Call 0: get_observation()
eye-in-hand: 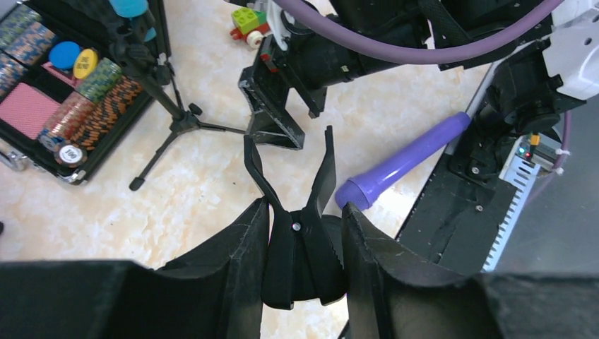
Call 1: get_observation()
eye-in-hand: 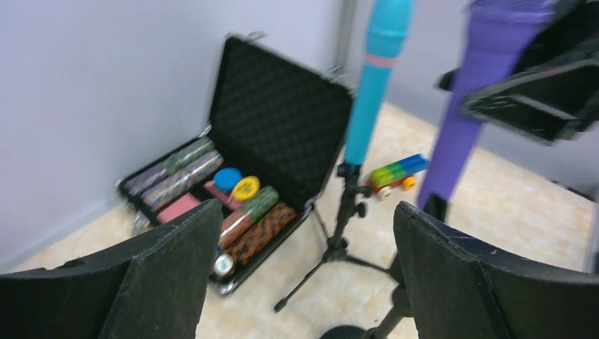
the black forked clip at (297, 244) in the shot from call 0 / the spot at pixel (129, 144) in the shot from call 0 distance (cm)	44.6
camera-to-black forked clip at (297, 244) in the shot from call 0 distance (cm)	12.8
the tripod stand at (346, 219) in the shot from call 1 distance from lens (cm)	41.6
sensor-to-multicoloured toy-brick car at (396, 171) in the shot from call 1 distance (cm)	60.3
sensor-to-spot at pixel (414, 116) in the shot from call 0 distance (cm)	47.7
